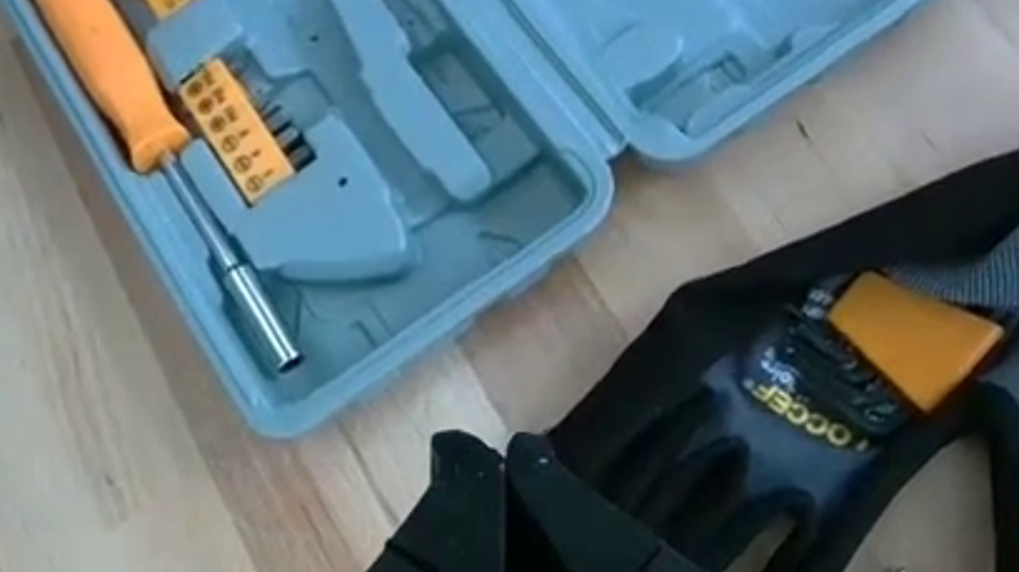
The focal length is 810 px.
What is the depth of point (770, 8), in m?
0.23
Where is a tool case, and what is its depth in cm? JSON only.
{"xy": [490, 38], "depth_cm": 22.5}
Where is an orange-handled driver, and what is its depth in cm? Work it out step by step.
Pixel: (81, 13)
Endpoints: (75, 73), (135, 37)
Span in the image = sqrt((135 - 75)**2 + (73 - 37)**2) = 70 px
Physical span ~ 2.2 cm
Distance = focal length * physical span / span in the image = 810 * 2.2 / 70 = 25.5 cm
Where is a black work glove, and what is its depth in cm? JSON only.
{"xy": [713, 463], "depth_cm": 21.3}
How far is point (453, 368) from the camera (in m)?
0.24
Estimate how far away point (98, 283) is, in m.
0.27
